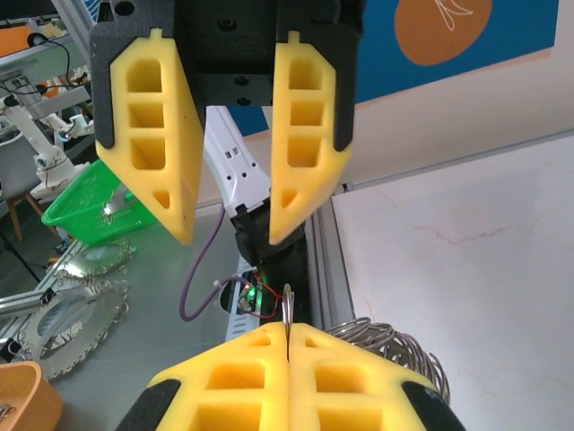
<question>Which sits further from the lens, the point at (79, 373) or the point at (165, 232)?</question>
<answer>the point at (165, 232)</answer>
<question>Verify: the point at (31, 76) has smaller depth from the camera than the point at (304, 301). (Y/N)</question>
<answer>N</answer>
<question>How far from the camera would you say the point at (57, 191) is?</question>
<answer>about 1145 mm</answer>
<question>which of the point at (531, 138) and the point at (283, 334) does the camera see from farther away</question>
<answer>the point at (531, 138)</answer>
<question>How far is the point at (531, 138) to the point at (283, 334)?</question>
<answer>about 841 mm</answer>
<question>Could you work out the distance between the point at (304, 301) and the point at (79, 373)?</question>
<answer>about 333 mm</answer>
